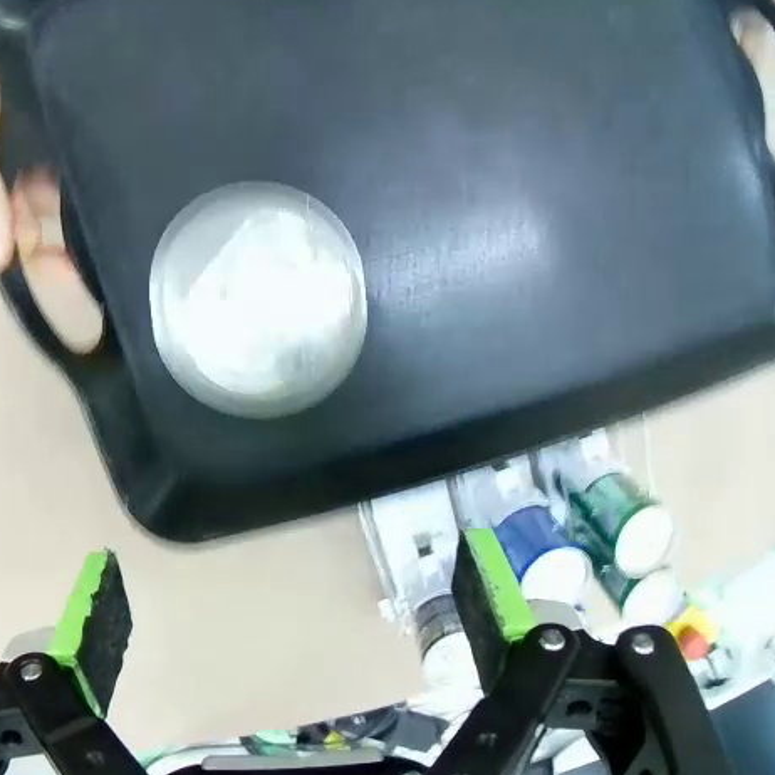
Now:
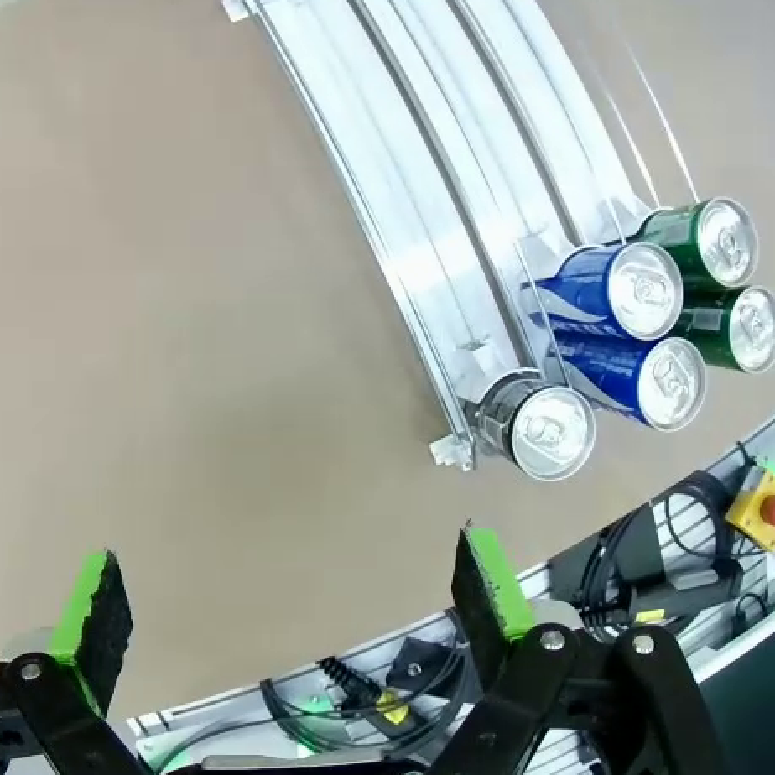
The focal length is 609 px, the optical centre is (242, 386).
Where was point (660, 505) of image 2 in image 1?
hidden
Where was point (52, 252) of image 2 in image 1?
[75, 421]
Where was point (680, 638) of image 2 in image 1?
hidden
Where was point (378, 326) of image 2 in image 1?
[349, 514]
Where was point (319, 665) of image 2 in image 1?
hidden
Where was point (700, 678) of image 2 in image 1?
hidden
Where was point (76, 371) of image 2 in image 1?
[94, 518]
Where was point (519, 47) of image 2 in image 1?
hidden
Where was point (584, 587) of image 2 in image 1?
hidden
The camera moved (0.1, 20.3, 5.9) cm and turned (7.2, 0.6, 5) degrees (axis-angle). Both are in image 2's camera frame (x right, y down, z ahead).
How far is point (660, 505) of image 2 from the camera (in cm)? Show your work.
Same point in image 1: hidden, so can't triangulate
Depth ≈ 56.4 cm
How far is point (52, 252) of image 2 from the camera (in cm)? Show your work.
Same point in image 1: (75, 421)
Lens distortion: too large to triangulate
Depth ≈ 43.0 cm
